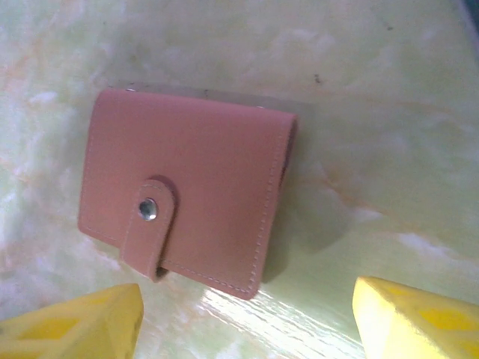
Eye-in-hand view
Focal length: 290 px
### What distance separates the card holder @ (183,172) from the camera (cm)? Reply in plain English.
About 12.3cm from the camera.

### Which way, up or down in its own camera frame, should the end effector shift to point directly at the card holder? Reply in plain English.
Up, in the camera frame.

### Is the card holder leftward or rightward of the gripper? Reply in plain English.
That's left.

### How much should the claw move across and up or down to aim at the small metal snap (cm)? Reply in plain English.
Go 4.2cm to the left and 0.8cm up.

### Work out how far the small metal snap is from the camera's viewpoint. I need it in cm. Reply in plain English.
Somewhere near 12.5cm.

